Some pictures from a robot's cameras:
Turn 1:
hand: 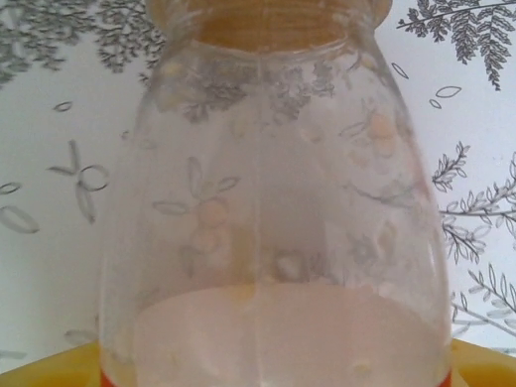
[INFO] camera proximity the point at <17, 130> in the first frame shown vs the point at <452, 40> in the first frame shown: the point at <17, 130> in the first frame shown
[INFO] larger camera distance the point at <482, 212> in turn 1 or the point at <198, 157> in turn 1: the point at <482, 212> in turn 1
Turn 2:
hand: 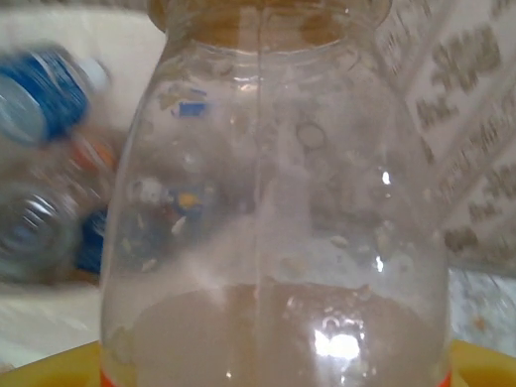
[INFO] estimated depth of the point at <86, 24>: 32.7 centimetres
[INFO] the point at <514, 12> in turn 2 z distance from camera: 34.5 centimetres
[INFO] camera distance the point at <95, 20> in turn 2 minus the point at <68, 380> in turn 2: 25.5 centimetres
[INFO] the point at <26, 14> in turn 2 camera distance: 30.4 centimetres
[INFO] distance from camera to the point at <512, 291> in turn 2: 56.5 centimetres
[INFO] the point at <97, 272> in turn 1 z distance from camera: 10.1 centimetres
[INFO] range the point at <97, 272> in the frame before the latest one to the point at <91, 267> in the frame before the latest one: 0.2 centimetres
